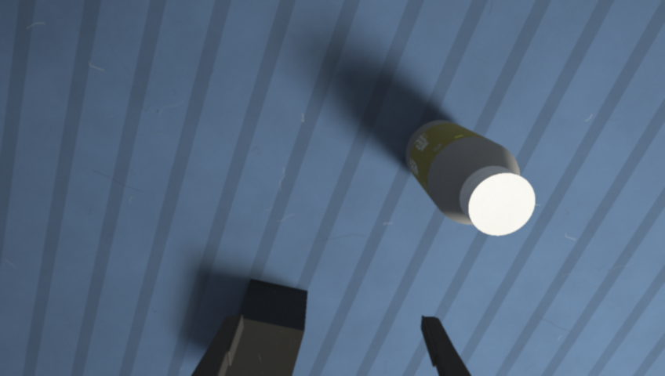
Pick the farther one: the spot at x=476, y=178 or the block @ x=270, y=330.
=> The block @ x=270, y=330.
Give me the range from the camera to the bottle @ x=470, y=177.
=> 0.188 m.
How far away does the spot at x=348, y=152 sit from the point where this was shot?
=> 0.279 m.
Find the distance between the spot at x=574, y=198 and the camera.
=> 0.293 m.
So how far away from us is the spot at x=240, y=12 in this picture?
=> 0.250 m.
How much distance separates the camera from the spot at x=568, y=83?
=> 0.267 m.
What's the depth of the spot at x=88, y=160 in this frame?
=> 0.278 m.
